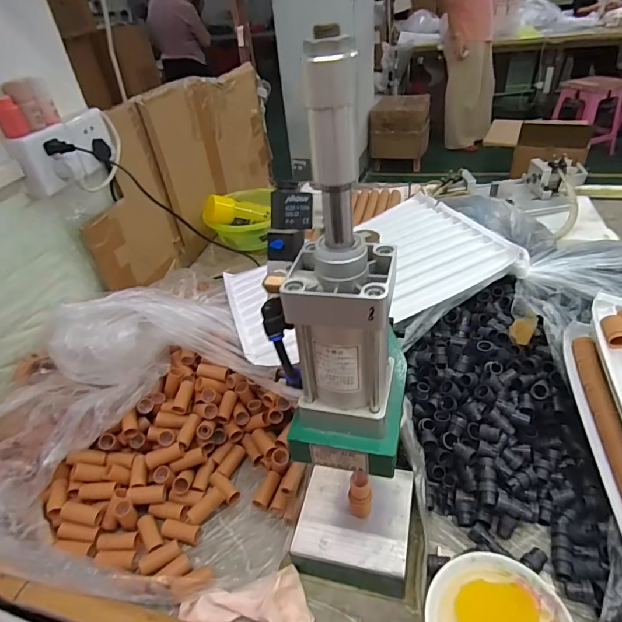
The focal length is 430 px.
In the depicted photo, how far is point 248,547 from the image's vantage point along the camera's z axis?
1.706 ft

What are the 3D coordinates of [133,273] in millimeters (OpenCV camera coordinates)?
(-369, -77, 898)

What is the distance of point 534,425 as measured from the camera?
0.566 m

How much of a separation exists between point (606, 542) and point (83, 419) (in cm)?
63.4

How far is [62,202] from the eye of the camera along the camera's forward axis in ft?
2.346

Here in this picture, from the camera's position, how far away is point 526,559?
468 millimetres

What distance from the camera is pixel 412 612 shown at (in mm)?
442

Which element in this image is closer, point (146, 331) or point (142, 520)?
point (142, 520)

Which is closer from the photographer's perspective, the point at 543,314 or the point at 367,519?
the point at 367,519

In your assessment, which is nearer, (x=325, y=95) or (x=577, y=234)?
(x=325, y=95)

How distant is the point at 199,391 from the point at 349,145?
0.482 m

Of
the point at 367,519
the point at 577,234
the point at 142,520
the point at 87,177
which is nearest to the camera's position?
the point at 367,519

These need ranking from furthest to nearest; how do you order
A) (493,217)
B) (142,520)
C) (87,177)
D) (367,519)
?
(493,217) > (87,177) > (142,520) > (367,519)

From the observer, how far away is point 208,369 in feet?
2.147

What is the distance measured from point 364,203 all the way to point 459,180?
275 mm

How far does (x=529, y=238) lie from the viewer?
75.4 cm

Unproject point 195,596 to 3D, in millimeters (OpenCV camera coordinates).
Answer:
(-125, 310, 468)

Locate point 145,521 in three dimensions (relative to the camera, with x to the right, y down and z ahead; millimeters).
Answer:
(-208, 264, 541)

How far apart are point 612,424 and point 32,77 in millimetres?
909

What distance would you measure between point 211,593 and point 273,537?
0.296 feet

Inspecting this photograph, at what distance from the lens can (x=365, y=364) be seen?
1.070ft

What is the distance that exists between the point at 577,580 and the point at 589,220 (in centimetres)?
81.1

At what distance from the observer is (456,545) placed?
1.636ft
